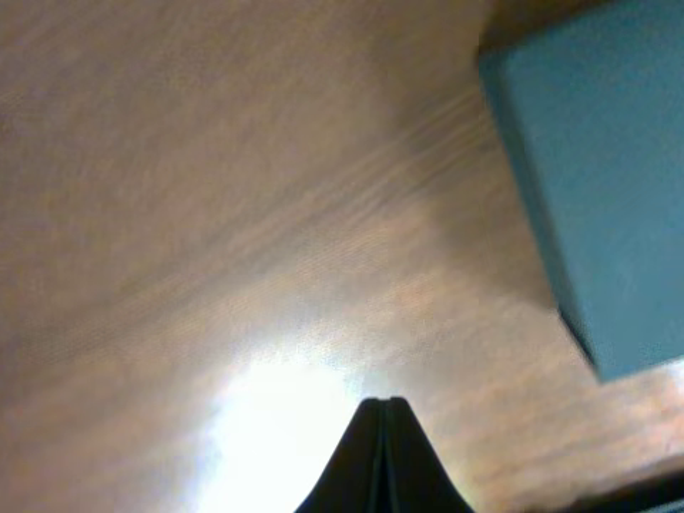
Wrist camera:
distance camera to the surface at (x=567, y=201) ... 8.1 inches.
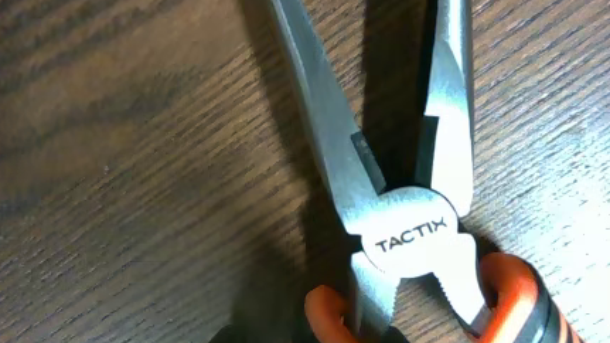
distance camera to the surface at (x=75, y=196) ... 3.6 inches.
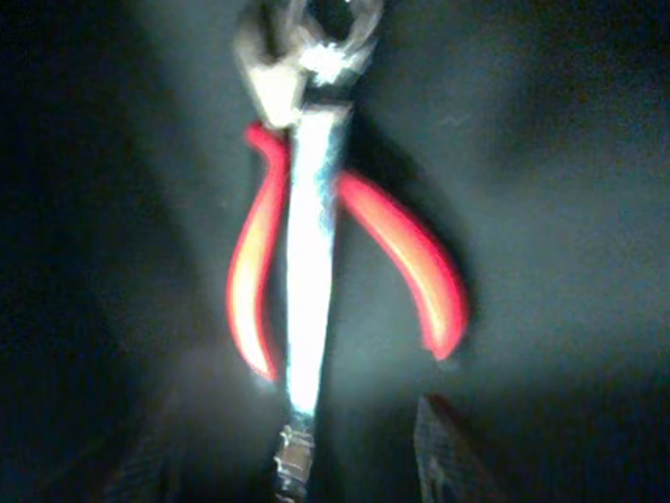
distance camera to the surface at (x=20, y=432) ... 4.4 inches.
